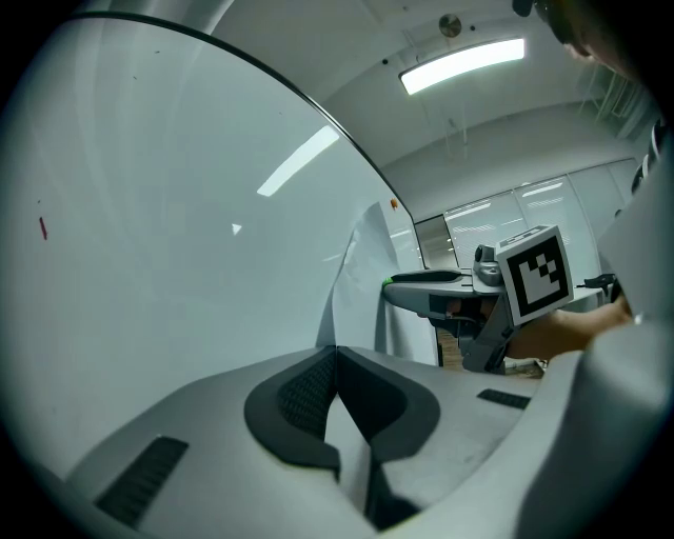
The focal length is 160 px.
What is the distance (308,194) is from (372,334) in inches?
5.95

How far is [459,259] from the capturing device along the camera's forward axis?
207.5cm

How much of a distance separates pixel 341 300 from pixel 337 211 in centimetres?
9.2

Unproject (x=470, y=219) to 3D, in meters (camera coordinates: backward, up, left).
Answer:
(-1.966, 0.774, -2.053)

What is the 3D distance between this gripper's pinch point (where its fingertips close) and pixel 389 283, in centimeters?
11.1

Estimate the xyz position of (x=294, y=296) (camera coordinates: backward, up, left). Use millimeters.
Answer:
(-96, -17, 27)

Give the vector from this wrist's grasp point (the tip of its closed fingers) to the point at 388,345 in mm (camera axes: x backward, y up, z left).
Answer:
(-70, -41, -55)

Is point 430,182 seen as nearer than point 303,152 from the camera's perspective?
No

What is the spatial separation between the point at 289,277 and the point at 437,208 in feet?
9.427

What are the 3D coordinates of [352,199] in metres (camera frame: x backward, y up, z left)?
(-0.196, 0.091, -0.020)

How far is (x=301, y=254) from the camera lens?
0.356ft

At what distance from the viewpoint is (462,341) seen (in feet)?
0.464

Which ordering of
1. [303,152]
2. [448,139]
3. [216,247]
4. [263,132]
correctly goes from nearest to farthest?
[216,247] → [263,132] → [303,152] → [448,139]

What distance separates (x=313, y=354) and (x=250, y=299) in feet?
0.172

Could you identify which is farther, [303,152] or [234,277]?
[303,152]

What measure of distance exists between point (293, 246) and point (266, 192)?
0.136 ft

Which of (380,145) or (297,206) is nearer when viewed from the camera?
(297,206)

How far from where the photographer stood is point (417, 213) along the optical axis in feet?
7.972

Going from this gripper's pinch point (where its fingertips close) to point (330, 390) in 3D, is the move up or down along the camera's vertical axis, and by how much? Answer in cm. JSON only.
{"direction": "down", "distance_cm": 2.8}

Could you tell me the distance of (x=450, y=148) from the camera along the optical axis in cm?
189.3

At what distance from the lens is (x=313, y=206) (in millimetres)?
130

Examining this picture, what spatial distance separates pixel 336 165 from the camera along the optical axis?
7.32 inches

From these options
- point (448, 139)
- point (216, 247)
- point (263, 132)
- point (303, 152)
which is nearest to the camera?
point (216, 247)

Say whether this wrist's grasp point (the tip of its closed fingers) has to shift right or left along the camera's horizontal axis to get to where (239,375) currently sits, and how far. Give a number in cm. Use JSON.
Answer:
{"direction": "left", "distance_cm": 5.5}

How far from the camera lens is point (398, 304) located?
0.186m

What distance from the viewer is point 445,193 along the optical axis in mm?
2109

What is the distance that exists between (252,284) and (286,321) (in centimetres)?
2.9
